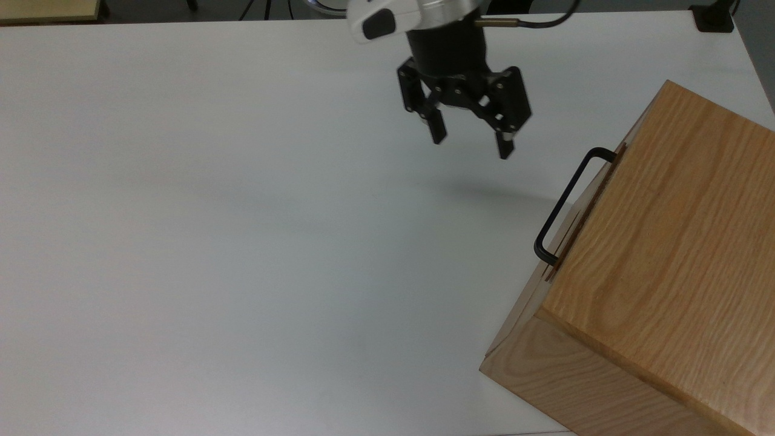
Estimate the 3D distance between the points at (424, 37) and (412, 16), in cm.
2.9
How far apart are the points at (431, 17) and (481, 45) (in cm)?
6.9
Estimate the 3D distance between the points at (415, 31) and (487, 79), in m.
0.086
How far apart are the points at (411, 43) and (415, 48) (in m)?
0.007
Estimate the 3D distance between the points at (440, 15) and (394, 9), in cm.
4.1
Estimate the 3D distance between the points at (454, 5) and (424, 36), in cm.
4.2
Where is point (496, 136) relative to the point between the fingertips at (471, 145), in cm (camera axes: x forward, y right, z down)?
-5.3, 1.8, -0.2
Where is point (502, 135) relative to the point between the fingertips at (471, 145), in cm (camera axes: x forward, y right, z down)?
-5.3, 2.4, -0.3
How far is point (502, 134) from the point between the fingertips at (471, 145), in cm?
6.0
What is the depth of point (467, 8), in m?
0.486
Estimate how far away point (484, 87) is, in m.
0.543
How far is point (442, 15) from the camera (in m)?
0.482
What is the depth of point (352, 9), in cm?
50.9
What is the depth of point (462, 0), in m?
0.478
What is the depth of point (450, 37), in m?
0.502
